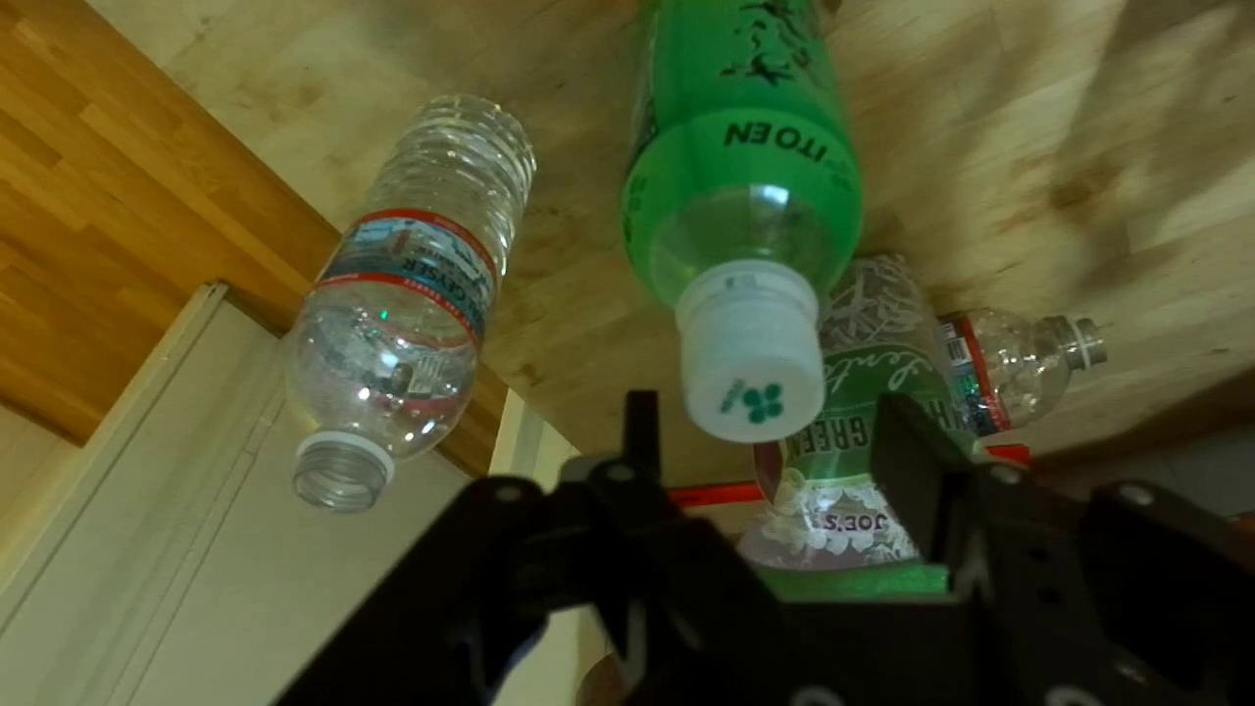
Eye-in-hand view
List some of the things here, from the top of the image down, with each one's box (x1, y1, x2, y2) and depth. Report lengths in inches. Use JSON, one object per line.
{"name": "green labeled plastic bottle", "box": [624, 0, 861, 442], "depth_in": 6.4}
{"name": "clear plastic water bottle", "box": [286, 96, 535, 512], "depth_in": 9.1}
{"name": "green tea bottle", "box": [738, 254, 983, 600], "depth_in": 10.9}
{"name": "clear plastic water bottle", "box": [940, 309, 1107, 436], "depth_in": 14.9}

